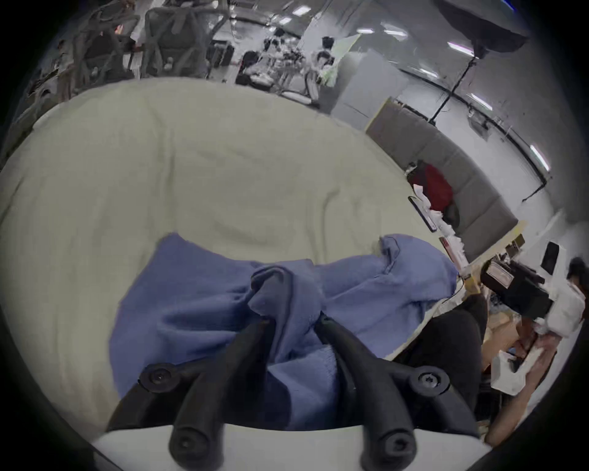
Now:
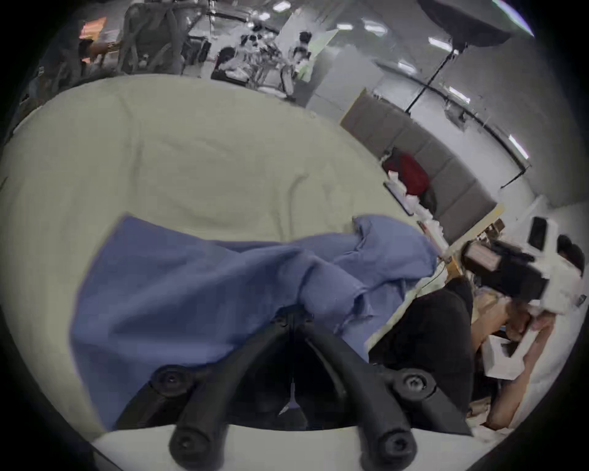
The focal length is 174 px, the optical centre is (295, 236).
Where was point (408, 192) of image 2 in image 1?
[432, 207]
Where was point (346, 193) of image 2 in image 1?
[374, 208]
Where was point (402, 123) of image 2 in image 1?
[427, 133]
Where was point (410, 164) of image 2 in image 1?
[434, 177]
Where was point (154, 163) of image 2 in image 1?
[186, 172]
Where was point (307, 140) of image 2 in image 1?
[336, 151]
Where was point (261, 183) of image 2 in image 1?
[294, 199]
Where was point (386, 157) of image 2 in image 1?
[411, 169]
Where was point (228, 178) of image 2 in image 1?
[262, 192]
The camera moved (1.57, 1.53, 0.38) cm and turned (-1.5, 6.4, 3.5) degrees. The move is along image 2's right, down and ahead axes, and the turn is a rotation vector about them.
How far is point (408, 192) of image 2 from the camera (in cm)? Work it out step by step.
Match in image 1: (432, 207)
Lens distortion: too large to triangulate
Depth by eye ≈ 68.6 cm
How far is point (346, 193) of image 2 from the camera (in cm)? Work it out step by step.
Match in image 1: (374, 208)
Lens distortion: too large to triangulate
Depth by eye ≈ 34.2 cm
